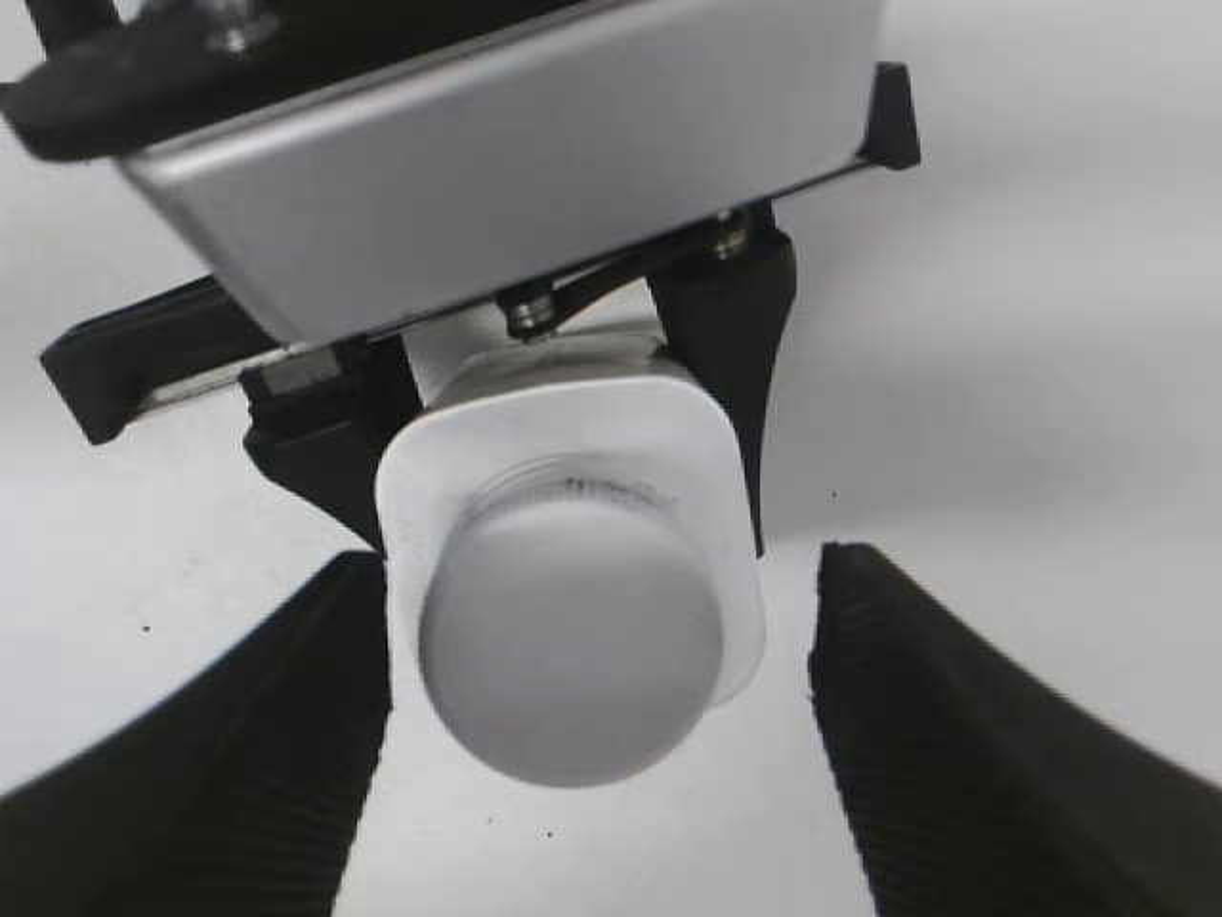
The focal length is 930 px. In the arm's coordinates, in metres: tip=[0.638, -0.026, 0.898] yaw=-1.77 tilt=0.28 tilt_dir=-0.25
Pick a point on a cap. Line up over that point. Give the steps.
Cap: at (575, 660)
Where the gripper would land: (606, 619)
Offset right in the picture ≈ -0.004 m
Offset up in the picture ≈ -0.005 m
Picture right, in the arm's axes = (cos(yaw), sin(yaw)) = (cos(-1.77), sin(-1.77)) = (-0.198, -0.980)
Picture up, in the arm's axes = (-sin(yaw), cos(yaw)) = (0.980, -0.198)
Move = offset right × picture right + offset up × picture up = -0.004 × (-0.198, -0.980) + (-0.005) × (0.980, -0.198) = (-0.004, 0.005) m
Goal = tip + move = (0.638, -0.026) + (-0.004, 0.005) = (0.634, -0.021) m
Length of the move = √((-0.004)² + 0.005²) = 0.006 m
Lined up already (within 0.02 m)? 0.006 < 0.02, so yes
